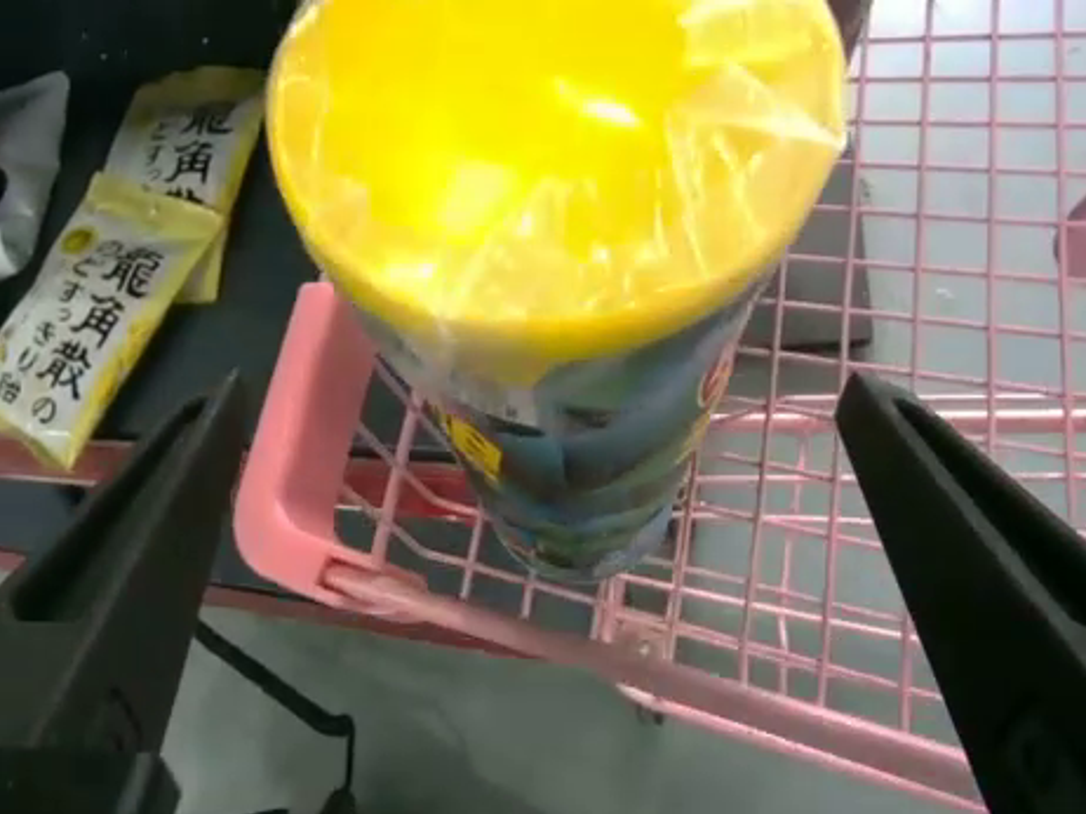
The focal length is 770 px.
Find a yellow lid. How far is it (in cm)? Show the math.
Position in the image: (555, 156)
Endpoints: (283, 189), (819, 189)
Span in the image = 819 - 283 = 536 px
Real span ≈ 5.6 cm
Depth = focal length · real span / span in the image = 770 · 5.6 / 536 = 8.0 cm
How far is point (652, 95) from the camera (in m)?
0.080
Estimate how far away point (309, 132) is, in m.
0.084
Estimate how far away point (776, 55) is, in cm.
8.0
